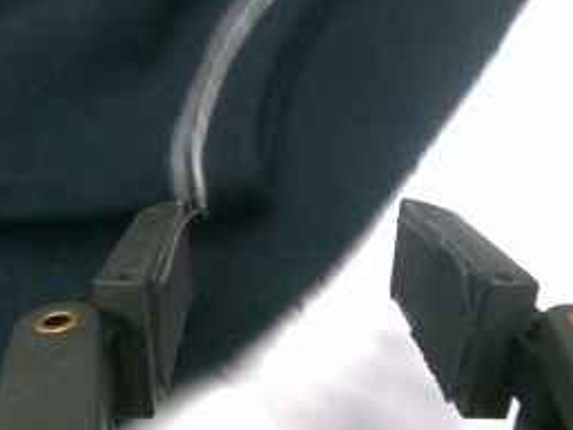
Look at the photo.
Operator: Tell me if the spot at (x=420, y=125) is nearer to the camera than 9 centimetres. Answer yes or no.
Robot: no
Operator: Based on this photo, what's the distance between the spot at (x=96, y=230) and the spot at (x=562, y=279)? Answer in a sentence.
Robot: The spot at (x=562, y=279) lies at a distance from the spot at (x=96, y=230) of about 12.6 centimetres.
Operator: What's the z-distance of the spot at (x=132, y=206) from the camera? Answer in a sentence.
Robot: The spot at (x=132, y=206) lies at roughly 12.9 centimetres from the camera.
